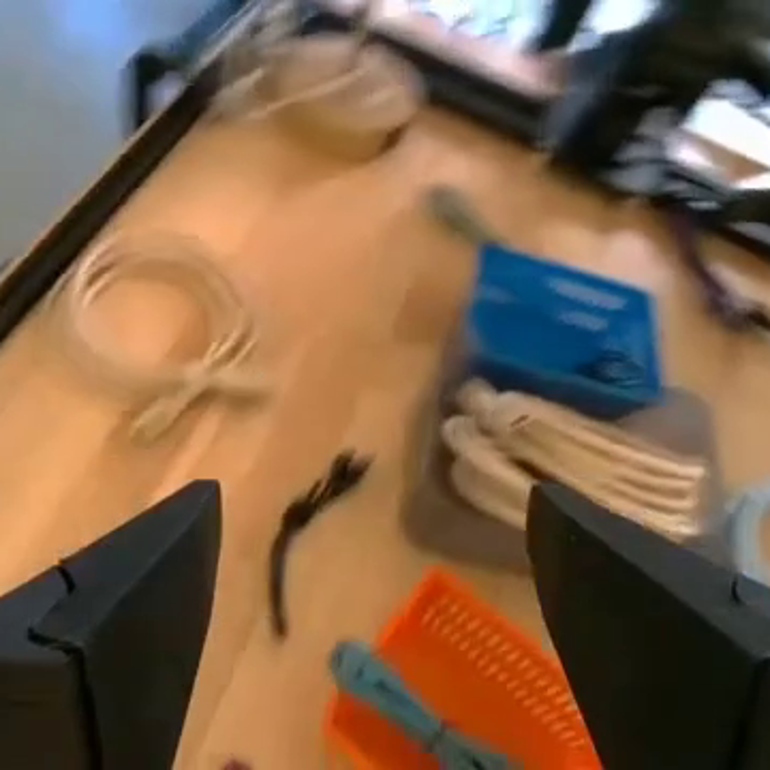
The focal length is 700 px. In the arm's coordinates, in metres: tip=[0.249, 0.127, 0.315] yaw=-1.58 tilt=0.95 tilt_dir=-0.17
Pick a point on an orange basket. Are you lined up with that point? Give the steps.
Orange basket: pixel (475, 670)
Where the gripper would land, going straight down: (205, 753)
Gap right in the image ≈ 0.143 m
Gap up in the image ≈ 0.038 m
Image right, in the arm's axes = (cos(yaw), sin(yaw)) = (cos(-1.58), sin(-1.58)) = (-0.009, -1.000)
Image up, in the arm's axes = (-sin(yaw), cos(yaw)) = (1.000, -0.009)
Move = gap right × image right + gap up × image up = 0.143 × (-0.009, -1.000) + 0.038 × (1.000, -0.009) = (0.037, -0.143) m
New position = tip + move = (0.249, 0.127) + (0.037, -0.143) = (0.286, -0.016) m
Length of the move = √(0.037² + (-0.143)²) = 0.148 m
Lined up (within 0.02 m)? 0.148 ≥ 0.02, so no
